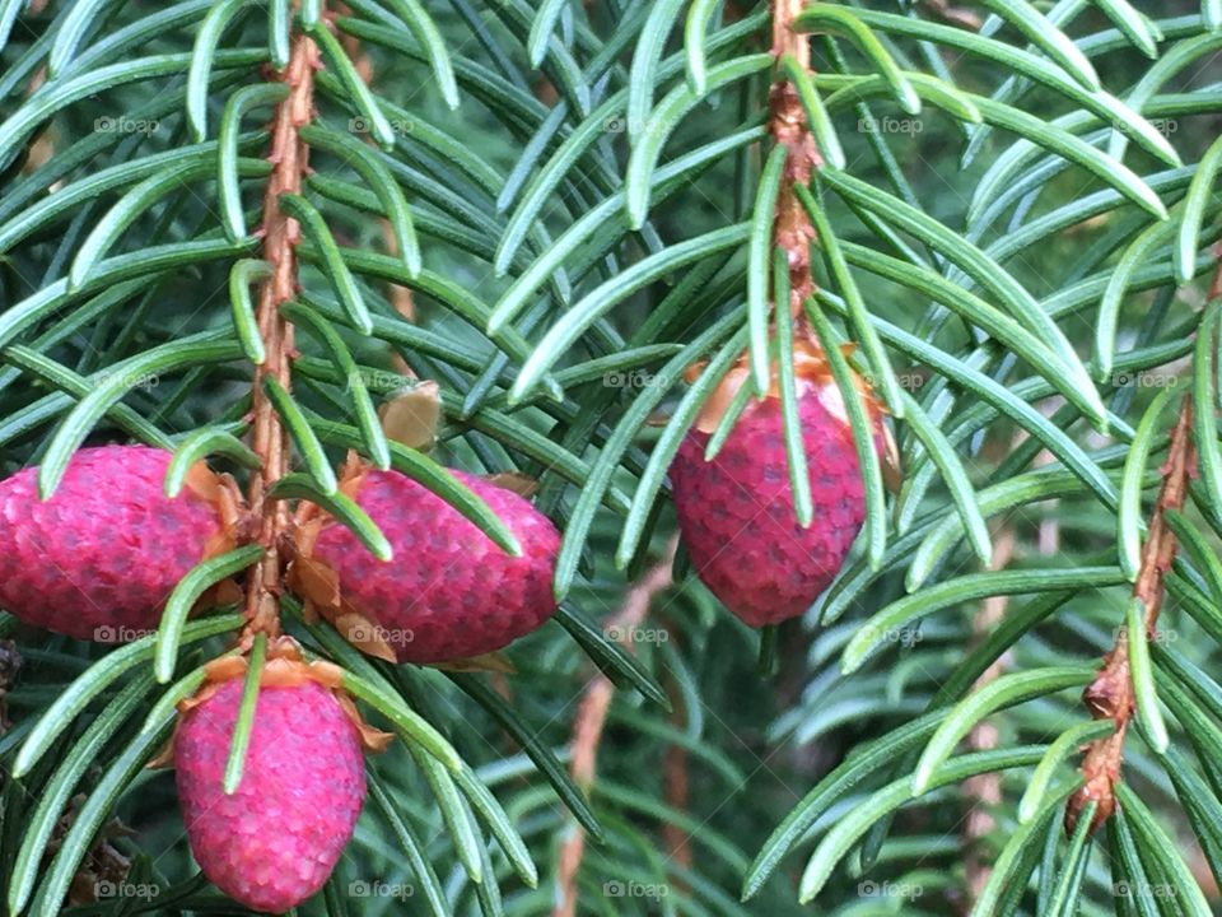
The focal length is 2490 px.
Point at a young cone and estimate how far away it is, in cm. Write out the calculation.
Position in the image: (761, 496)
Edge pixels: (749, 623), (800, 343)
Apparent size = √((800 - 749)² + (623 - 343)²) = 285 px
Physical size ≈ 2.0 cm
Depth = focal length × physical size / apparent size = 2490 × 2.0 / 285 = 17.5 cm
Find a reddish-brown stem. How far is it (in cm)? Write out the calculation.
Position in the image: (276, 330)
Edge pixels: (261, 631), (302, 35)
Apparent size = √((302 - 261)² + (631 - 35)²) = 597 px
Physical size ≈ 4.4 cm
Depth = focal length × physical size / apparent size = 2490 × 4.4 / 597 = 18.4 cm
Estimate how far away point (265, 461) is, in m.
0.176
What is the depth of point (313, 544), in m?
0.172
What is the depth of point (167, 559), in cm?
16.9
